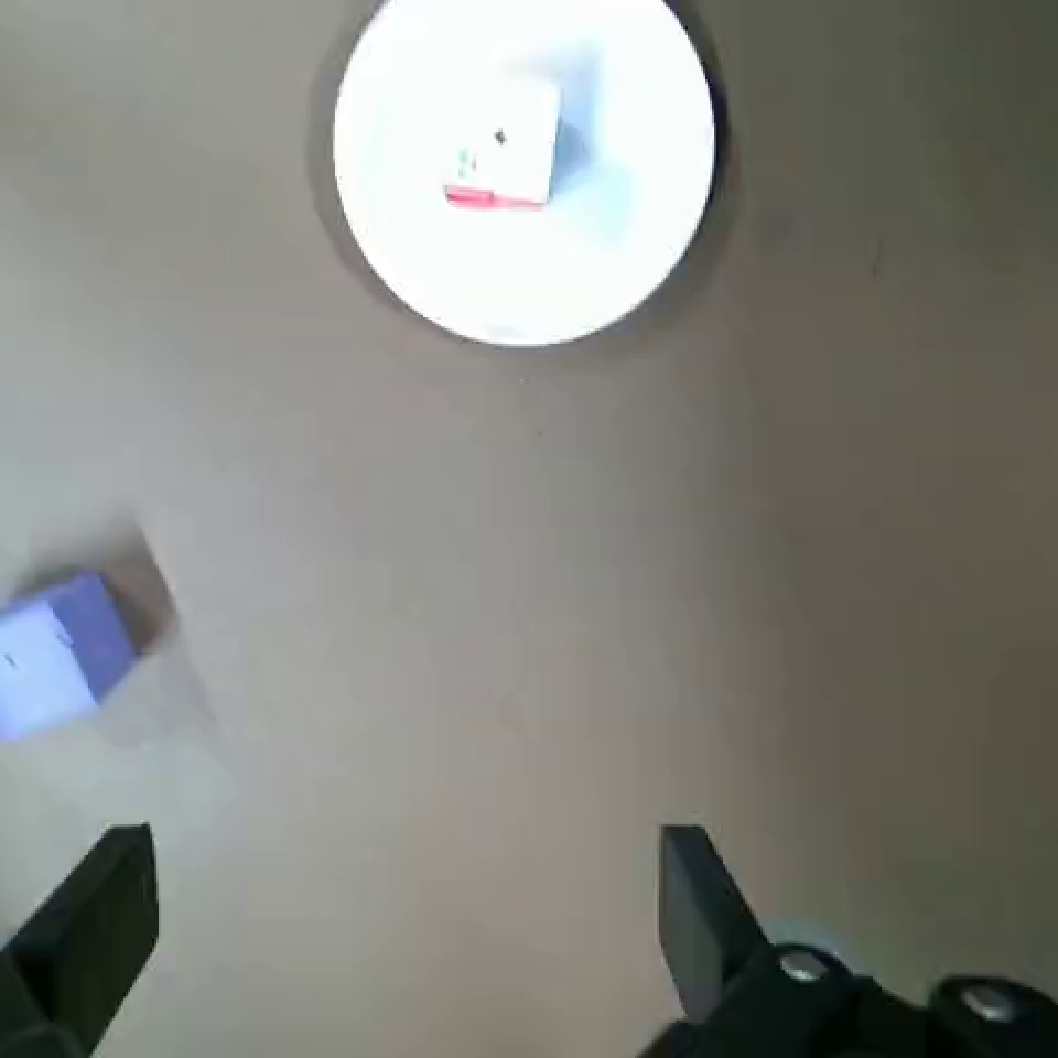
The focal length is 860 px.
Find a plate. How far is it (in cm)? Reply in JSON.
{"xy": [633, 243], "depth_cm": 42.5}
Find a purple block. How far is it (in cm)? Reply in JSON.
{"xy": [42, 649], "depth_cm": 42.3}
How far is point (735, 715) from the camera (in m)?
0.498
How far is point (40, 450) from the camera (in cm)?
46.3
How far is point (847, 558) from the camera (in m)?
0.477
